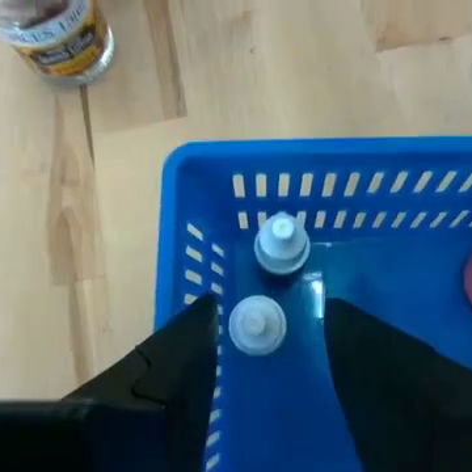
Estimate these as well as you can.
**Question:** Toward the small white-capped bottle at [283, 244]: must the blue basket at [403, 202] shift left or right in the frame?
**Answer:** left

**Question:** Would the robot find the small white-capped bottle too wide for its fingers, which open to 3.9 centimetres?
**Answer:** no

